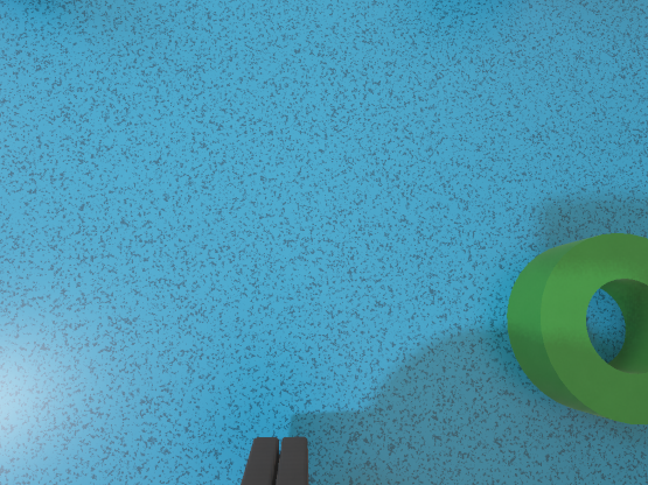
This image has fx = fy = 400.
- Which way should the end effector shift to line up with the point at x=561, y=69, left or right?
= right
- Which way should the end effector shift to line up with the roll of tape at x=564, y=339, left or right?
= right
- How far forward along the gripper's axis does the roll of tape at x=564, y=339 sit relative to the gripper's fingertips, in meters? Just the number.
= 0.012
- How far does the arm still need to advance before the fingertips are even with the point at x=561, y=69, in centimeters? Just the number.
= 5.3
